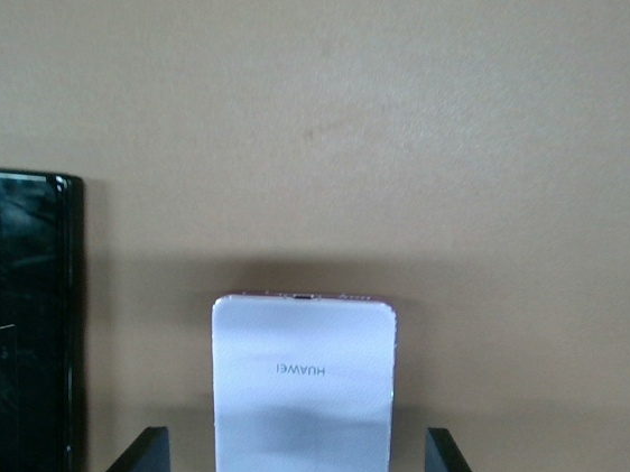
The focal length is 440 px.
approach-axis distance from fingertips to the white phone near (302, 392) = 1.3 centimeters.
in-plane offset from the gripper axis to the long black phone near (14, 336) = Left by 11.9 centimeters and up by 3.5 centimeters.
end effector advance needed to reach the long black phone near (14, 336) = 1.8 centimeters.
